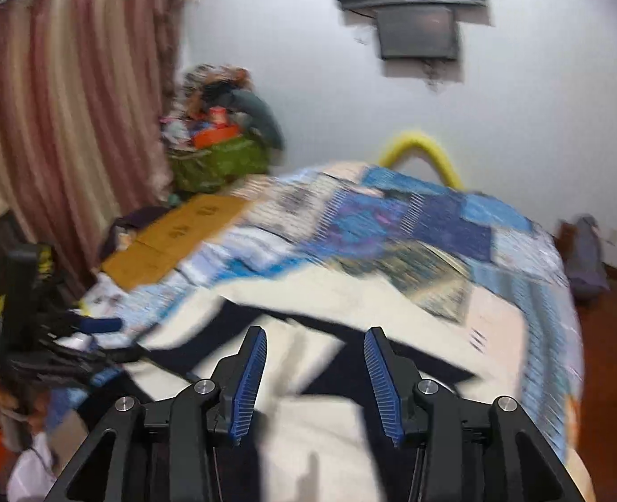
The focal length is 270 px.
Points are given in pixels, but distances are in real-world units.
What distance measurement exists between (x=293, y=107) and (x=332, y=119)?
0.276 meters

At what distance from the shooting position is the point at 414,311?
0.991 feet

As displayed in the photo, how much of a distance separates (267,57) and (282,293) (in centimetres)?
166.7

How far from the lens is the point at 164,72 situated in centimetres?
155.7

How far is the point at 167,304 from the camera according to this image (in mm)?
469

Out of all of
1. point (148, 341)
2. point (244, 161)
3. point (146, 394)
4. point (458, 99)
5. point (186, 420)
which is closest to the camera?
point (186, 420)

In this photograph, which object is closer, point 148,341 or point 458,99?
point 148,341

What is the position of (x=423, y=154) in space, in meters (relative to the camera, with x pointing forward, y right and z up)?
(1.288, 0.597, 0.511)

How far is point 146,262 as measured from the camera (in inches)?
27.55

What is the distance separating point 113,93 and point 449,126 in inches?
78.98

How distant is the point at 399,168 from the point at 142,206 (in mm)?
1622

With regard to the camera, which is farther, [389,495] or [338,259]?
[338,259]

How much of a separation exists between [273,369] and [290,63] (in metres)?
1.666

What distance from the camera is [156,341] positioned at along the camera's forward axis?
34.2cm

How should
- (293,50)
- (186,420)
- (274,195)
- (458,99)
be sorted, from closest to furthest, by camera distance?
(186,420), (274,195), (458,99), (293,50)

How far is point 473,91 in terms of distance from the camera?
973mm

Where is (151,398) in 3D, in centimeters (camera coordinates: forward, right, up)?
(23.9, -17.8, -16.2)

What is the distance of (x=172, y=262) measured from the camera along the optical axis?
67.8cm

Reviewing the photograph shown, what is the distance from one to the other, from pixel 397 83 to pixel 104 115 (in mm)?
1750

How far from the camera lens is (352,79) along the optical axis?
1265mm

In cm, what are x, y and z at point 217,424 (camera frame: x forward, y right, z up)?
(6.4, -2.6, -4.9)

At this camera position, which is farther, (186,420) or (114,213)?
(114,213)

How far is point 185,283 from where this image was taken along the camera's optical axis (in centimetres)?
56.7
